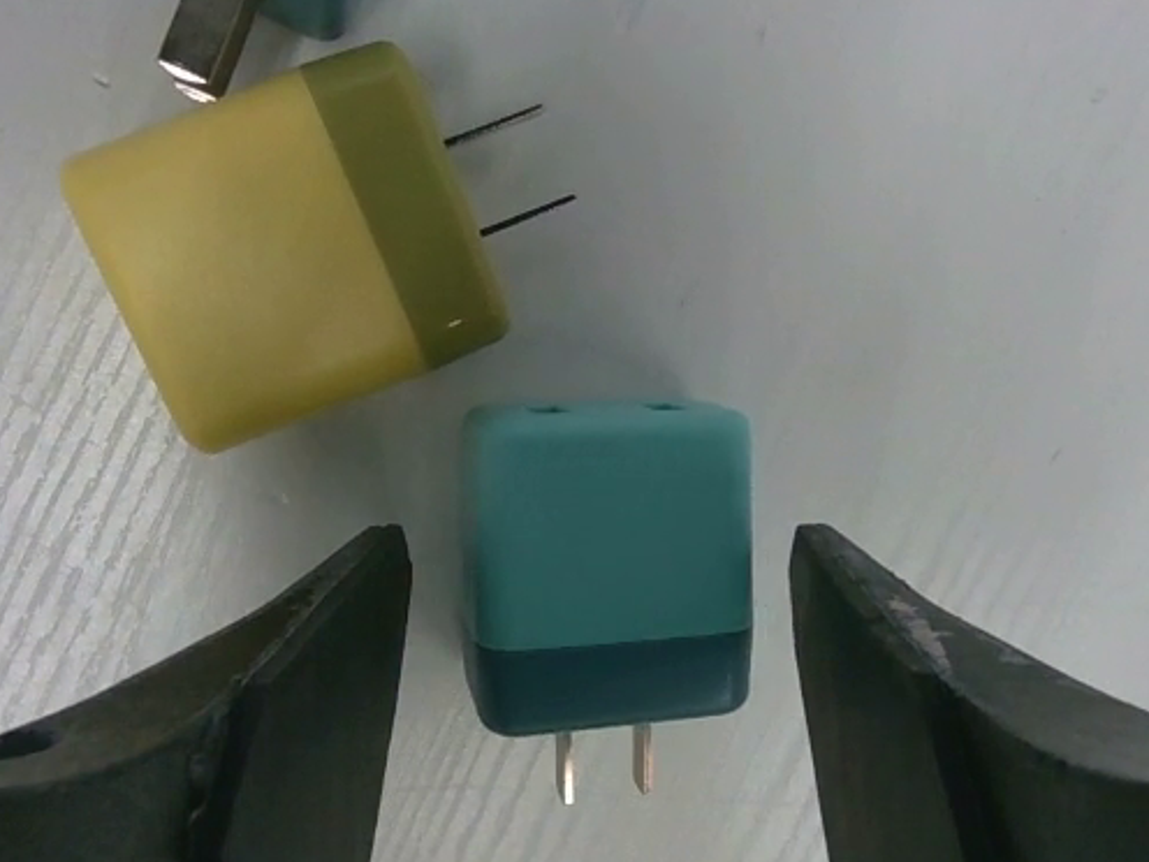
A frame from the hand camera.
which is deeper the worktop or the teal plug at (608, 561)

My answer is the worktop.

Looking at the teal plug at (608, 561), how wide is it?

Something like 41mm.

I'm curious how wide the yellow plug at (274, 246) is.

My estimate is 44mm.

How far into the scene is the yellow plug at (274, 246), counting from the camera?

Its depth is about 121mm.

